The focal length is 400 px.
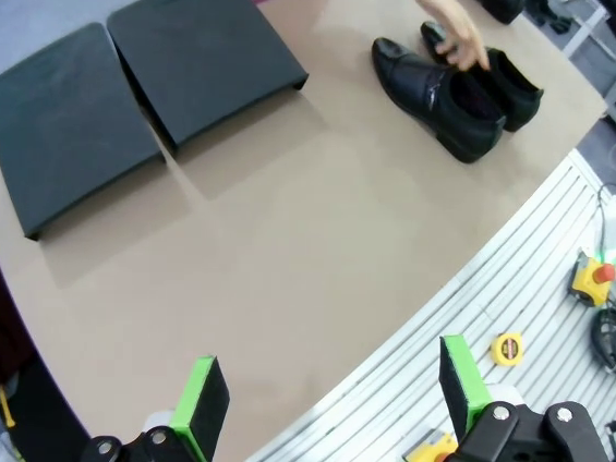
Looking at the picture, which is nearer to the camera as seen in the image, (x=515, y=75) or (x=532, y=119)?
(x=515, y=75)

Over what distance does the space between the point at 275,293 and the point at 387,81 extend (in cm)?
38.9

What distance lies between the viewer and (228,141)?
1.840ft

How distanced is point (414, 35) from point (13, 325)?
3.724ft

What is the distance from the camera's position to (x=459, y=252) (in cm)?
54.9

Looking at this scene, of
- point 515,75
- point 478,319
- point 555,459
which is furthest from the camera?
point 478,319

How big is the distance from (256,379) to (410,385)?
0.29m

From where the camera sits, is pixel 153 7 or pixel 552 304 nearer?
pixel 153 7

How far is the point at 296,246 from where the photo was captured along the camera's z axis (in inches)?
20.48

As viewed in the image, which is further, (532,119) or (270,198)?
(532,119)

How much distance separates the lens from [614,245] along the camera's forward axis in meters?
0.70

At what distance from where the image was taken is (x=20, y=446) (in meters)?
0.72

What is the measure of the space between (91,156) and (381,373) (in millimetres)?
540

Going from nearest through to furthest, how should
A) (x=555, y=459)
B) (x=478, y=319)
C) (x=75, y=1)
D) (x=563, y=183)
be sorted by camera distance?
(x=555, y=459) → (x=478, y=319) → (x=563, y=183) → (x=75, y=1)

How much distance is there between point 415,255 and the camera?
0.54m

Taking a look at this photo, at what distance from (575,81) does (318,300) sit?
0.80 m

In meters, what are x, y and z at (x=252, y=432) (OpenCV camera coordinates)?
(-0.069, 0.241, 0.433)

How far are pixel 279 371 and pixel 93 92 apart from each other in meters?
0.44

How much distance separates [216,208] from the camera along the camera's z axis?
524mm

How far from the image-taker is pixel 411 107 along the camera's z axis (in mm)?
603

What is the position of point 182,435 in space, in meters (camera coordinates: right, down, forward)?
(-0.039, 0.062, 0.106)

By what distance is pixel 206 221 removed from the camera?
51.6 centimetres

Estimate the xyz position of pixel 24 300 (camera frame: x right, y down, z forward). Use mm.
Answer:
(-393, 91, 444)
